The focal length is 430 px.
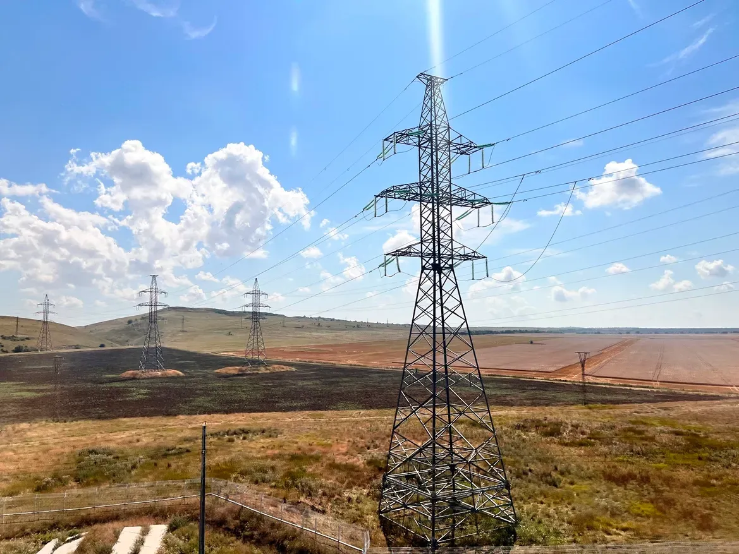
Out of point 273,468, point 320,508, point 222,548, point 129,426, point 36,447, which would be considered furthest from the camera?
point 129,426

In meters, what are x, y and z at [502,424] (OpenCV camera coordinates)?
(14.31, 15.88, 46.31)

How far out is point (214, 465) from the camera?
31.8 metres

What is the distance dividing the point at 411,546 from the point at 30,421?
52.1 metres

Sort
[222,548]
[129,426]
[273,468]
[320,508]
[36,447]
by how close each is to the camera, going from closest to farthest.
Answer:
1. [222,548]
2. [320,508]
3. [273,468]
4. [36,447]
5. [129,426]

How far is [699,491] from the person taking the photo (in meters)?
26.4

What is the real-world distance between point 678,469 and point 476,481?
48.7ft

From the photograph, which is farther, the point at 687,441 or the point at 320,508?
the point at 687,441

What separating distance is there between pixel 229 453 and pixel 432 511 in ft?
70.0

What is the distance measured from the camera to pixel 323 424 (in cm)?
4822

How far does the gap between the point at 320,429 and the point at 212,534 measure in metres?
24.2

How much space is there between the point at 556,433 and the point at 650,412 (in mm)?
20096

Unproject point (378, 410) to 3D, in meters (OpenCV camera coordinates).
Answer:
(1.26, 17.76, 56.94)

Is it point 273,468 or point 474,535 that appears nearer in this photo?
point 474,535

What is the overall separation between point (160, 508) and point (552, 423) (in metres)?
38.1

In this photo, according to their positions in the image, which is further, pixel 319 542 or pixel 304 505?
pixel 304 505

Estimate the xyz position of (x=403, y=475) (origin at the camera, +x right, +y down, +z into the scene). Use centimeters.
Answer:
(180, 1067, 2309)

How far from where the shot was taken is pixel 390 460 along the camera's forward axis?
31.4m

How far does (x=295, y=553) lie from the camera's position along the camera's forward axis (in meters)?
19.4

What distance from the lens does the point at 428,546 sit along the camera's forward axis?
1958cm

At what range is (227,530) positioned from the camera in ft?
71.1

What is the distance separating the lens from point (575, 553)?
18391mm

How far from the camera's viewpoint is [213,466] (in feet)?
104
